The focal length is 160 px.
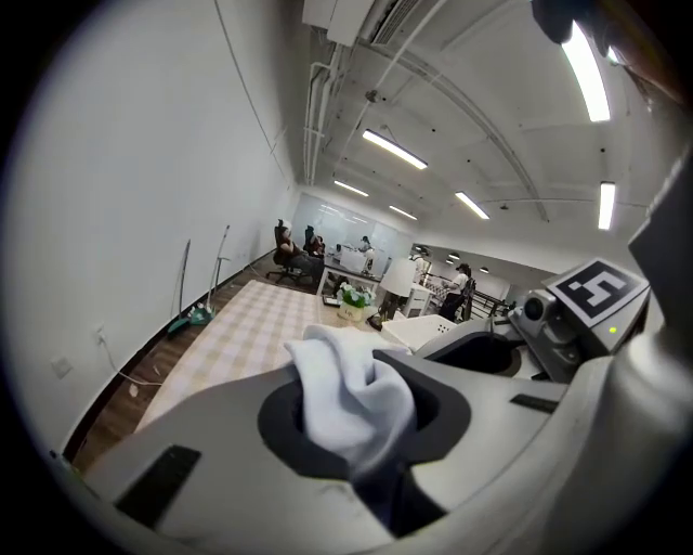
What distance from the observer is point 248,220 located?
7.163 ft

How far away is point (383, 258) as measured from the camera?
5648 millimetres

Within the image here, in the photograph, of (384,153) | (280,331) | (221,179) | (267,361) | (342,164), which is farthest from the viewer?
(342,164)

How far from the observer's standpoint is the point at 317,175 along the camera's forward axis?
195.67 inches

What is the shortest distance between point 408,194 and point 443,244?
7.090ft

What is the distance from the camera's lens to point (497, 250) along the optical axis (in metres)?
3.691

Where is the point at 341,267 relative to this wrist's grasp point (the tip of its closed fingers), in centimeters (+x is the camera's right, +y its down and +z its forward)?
(-23.0, -13.7, 208.8)

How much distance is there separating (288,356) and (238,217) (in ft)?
7.147

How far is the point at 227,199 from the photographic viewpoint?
1387mm

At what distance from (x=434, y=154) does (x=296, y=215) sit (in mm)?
4374

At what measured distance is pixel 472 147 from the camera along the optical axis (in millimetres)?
2131

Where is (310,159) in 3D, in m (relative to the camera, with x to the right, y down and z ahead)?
(-1.099, -2.612, 3.221)

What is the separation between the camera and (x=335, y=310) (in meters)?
0.861

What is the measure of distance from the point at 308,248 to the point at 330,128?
114.47 inches

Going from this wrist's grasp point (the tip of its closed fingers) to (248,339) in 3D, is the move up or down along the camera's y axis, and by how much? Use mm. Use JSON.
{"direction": "down", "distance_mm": 152}

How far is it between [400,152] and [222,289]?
328.5 centimetres

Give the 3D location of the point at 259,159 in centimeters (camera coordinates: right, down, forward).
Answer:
(-131.1, -151.0, 170.8)

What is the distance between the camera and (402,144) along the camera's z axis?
2943 millimetres

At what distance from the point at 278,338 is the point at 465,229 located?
5.903 meters

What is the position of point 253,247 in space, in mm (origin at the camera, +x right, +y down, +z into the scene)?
(-2033, -501, 2842)

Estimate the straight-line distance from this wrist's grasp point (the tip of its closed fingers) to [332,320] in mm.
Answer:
676

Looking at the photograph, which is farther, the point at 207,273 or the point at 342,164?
the point at 342,164

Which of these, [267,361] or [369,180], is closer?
[267,361]

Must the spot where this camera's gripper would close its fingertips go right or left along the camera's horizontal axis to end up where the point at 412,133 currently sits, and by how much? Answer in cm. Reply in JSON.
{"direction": "right", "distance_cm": 103.4}

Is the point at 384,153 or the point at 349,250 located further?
the point at 384,153

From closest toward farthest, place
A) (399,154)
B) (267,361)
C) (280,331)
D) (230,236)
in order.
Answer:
(267,361) → (280,331) → (230,236) → (399,154)

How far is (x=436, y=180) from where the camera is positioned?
386.0 centimetres
